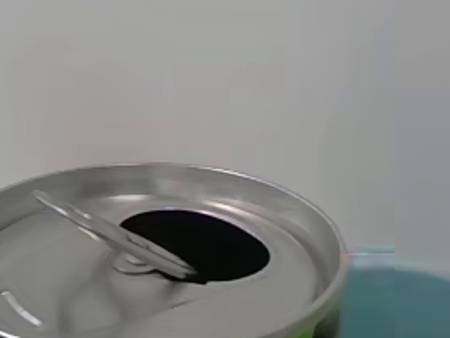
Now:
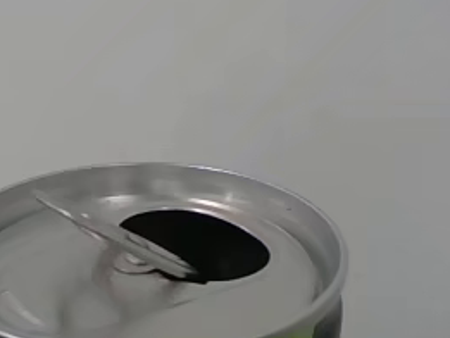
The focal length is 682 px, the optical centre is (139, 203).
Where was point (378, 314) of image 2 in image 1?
[439, 151]
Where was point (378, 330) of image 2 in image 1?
[440, 161]
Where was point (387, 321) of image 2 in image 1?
[444, 155]
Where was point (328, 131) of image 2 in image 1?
[408, 43]
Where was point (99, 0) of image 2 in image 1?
out of view
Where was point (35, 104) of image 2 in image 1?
[228, 49]
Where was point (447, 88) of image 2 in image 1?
out of view
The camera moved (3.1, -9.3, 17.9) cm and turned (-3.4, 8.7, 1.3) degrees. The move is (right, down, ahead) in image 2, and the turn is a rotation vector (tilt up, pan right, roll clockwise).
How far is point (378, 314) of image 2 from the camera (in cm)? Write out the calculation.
Match in image 1: (439, 151)
Lens distortion: small
With the camera's turn undone = (439, 151) rotated by (3.4, -8.7, -1.3) degrees = (322, 108)
Parallax in y = 108 - 314 = -206 px
Pixels from centre = 108 - 203 = -95 px
Depth = (focal length · move down - pixels from centre · move ahead) / parallax = (682 · (-9.3) - (-95) · 17.9) / (-206) = (-6342.6 - (-1700.5)) / (-206) = -4642.1 / (-206) = 22.5 cm
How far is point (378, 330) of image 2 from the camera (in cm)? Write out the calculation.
Match in image 1: (440, 161)
Lens distortion: small
With the camera's turn undone = (440, 161) rotated by (3.4, -8.7, -1.3) degrees = (323, 118)
Parallax in y = 118 - 330 = -212 px
Pixels from centre = 118 - 203 = -85 px
Depth = (focal length · move down - pixels from centre · move ahead) / parallax = (682 · (-9.3) - (-85) · 17.9) / (-212) = (-6342.6 - (-1521.5)) / (-212) = -4821.1 / (-212) = 22.7 cm
